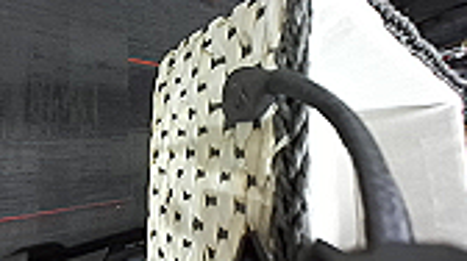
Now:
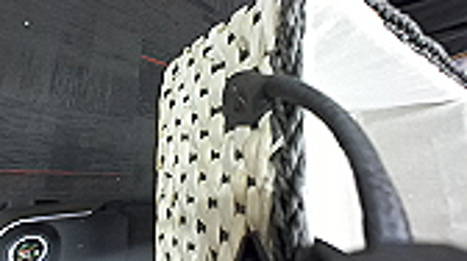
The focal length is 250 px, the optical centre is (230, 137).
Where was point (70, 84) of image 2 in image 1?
[49, 109]
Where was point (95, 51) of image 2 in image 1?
[74, 62]
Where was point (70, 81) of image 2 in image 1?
[49, 105]
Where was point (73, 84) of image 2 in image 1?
[52, 108]
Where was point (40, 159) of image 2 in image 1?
[27, 202]
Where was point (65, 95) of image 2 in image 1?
[44, 123]
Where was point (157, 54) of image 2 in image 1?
[147, 53]
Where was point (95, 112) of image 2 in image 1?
[83, 136]
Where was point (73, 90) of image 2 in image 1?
[53, 115]
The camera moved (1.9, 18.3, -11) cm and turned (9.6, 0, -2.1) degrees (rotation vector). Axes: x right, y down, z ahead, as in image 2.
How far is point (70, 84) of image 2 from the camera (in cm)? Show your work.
Match in image 1: (49, 109)
Lens distortion: small
Without the rotation = (49, 109) rotated by (-9.6, 0, 2.1) degrees = (51, 144)
Disparity in y = 144 - 84 = 60 px
Pixels from centre = 144 - 137 = 7 px
Depth = (focal length * move down - pixels from centre * move ahead) / disparity = (250 * 18.3 - 7 * (-11)) / 60 = (4575 - (-77)) / 60 = 4652 / 60 = 77.5 cm
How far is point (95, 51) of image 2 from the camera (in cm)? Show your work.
Match in image 1: (74, 62)
Lens distortion: small
Without the rotation = (74, 62) rotated by (-9.6, 0, 2.1) degrees = (82, 100)
Disparity in y = 100 - 51 = 49 px
Pixels from centre = 100 - 137 = -37 px
Depth = (focal length * move down - pixels from centre * move ahead) / disparity = (250 * 18.3 - (-37) * (-11)) / 49 = (4575 - 407) / 49 = 4168 / 49 = 85.1 cm
